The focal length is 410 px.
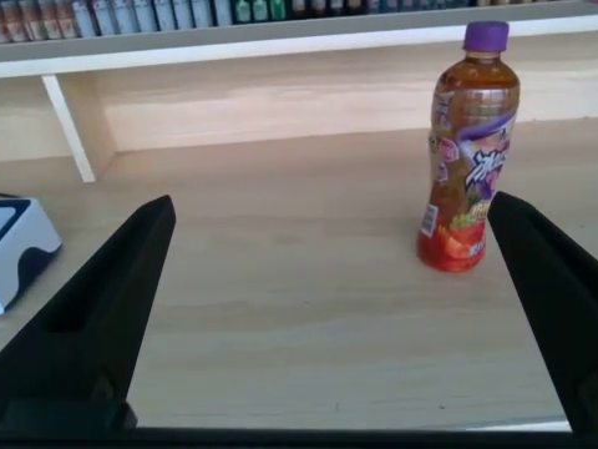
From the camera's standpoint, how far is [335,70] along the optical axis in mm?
590

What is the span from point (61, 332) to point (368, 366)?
0.917 feet

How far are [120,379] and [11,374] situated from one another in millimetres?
22

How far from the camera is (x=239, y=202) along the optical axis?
50.7 cm

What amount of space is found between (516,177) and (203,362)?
429mm

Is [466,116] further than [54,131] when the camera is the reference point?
No

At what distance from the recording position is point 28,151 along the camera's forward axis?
677 millimetres

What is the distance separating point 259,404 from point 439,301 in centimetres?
17.7

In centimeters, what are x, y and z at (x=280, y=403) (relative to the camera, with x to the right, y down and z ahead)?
(-1.3, 13.1, 30.3)

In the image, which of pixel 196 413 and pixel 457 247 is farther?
pixel 457 247

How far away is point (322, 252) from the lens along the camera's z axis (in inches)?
16.69

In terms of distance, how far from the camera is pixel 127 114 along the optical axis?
2.083 ft

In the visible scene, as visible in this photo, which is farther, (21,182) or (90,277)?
(21,182)

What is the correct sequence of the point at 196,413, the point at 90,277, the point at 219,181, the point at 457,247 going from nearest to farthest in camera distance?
the point at 90,277 → the point at 196,413 → the point at 457,247 → the point at 219,181

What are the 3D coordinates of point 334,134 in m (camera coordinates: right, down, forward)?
(0.055, -0.137, 0.629)

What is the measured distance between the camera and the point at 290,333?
350mm

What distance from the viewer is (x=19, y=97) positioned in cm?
62.7

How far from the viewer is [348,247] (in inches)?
16.83

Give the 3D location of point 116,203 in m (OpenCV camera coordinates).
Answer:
(-0.236, -0.027, 0.541)

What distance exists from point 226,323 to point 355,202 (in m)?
0.211

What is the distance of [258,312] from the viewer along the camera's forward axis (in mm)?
370

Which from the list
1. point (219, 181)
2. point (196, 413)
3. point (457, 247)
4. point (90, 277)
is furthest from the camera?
point (219, 181)

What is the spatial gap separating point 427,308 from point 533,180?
0.883 ft
